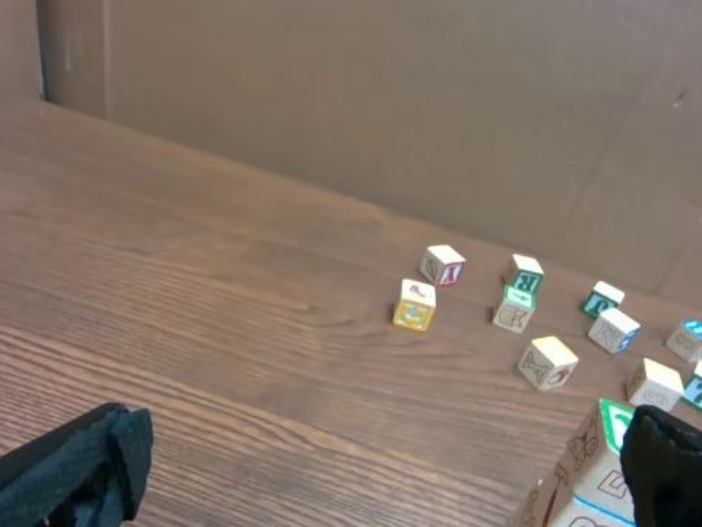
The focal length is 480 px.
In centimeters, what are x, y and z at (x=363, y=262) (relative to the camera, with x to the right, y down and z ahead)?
(1.3, -0.1, 48.9)

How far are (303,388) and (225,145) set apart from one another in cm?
43.8

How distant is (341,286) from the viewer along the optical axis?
44.5 centimetres

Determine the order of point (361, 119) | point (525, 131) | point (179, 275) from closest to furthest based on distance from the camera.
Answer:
point (179, 275)
point (525, 131)
point (361, 119)

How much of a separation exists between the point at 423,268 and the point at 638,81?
30.7cm

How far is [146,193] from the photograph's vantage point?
0.51 meters

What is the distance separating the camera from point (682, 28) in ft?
1.52

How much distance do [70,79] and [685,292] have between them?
34.65 inches

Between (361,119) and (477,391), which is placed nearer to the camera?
(477,391)

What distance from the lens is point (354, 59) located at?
561mm

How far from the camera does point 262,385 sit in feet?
1.05

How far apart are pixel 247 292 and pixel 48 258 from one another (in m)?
0.15

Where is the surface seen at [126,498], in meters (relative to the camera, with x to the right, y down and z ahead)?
(-0.041, 0.043, 0.088)

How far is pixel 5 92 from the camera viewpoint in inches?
25.42

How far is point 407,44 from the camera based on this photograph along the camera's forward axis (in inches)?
21.18

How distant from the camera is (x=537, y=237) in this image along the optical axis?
1.998 ft

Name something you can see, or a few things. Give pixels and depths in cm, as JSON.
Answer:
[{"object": "tower", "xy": [587, 476], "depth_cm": 18.5}, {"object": "cardboard wall", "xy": [484, 117], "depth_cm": 55.3}]

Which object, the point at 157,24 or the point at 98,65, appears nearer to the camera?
the point at 157,24
